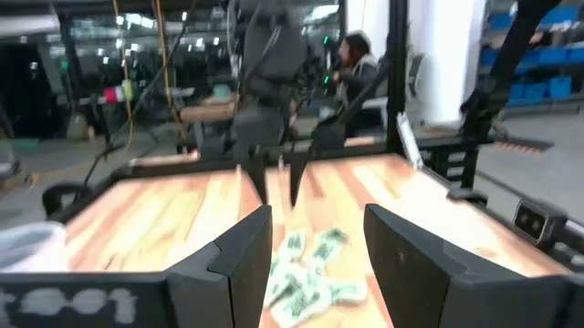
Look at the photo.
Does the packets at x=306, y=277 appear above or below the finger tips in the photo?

The packets at x=306, y=277 appears below the finger tips in the photo.

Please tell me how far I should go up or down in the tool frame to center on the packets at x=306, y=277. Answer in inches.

Shift 7.5 inches down to line up.

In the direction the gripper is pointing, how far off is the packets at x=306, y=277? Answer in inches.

About 7.6 inches, forward only.

